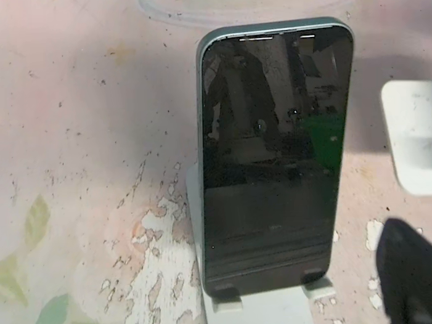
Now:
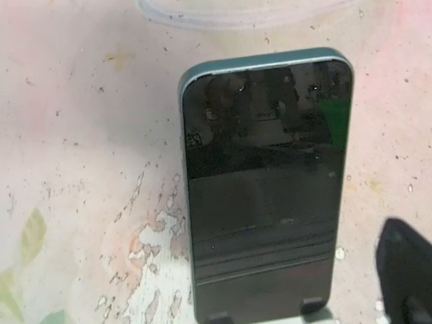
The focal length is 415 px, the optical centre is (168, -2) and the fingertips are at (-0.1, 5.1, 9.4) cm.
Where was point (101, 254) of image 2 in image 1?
[104, 239]
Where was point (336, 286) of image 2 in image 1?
[333, 263]
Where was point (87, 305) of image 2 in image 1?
[91, 288]
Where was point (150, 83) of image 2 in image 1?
[150, 76]
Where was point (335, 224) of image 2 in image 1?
[334, 209]
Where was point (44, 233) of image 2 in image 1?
[47, 219]
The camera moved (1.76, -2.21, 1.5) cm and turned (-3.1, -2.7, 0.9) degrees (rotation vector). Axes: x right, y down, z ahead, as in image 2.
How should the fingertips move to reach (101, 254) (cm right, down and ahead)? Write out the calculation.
In image 1: (104, 239)
Lens distortion: small
Without the rotation = (104, 239) rotated by (3.1, 2.7, -0.9) degrees = (129, 209)
Disparity in y = 209 - 254 = -45 px
Pixels from centre = 209 - (-2) = 211 px
Depth = (focal length * move down - pixels from centre * move ahead) / disparity = (415 * (-2.21) - 211 * 1.5) / (-45) = (-917.15 - 316.5) / (-45) = -1233.65 / (-45) = 27.4 cm
Right of the camera: about -4.4 cm
Down from the camera: about 15.7 cm
From the fingertips = (right, down, depth) - fingertips = (-4.4, 15.7, 27.4) - (-0.1, 5.1, 9.4) = (-4.3, 10.6, 18.0) cm
Would the fingertips close on that exact spot? no
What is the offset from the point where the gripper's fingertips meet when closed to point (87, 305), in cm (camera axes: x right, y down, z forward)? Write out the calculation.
In image 1: (91, 288)
Lens distortion: small
Without the rotation = (91, 288) rotated by (3.1, 2.7, -0.9) degrees = (118, 255)
Disparity in y = 255 - 305 = -50 px
Pixels from centre = 255 - (-2) = 257 px
Depth = (focal length * move down - pixels from centre * move ahead) / disparity = (415 * (-2.21) - 257 * 1.5) / (-50) = (-917.15 - 385.5) / (-50) = -1302.65 / (-50) = 26.1 cm
Right of the camera: about -5.0 cm
Down from the camera: about 17.9 cm
From the fingertips = (right, down, depth) - fingertips = (-5.0, 17.9, 26.1) - (-0.1, 5.1, 9.4) = (-4.9, 12.8, 16.7) cm
Would the fingertips close on that exact spot? no
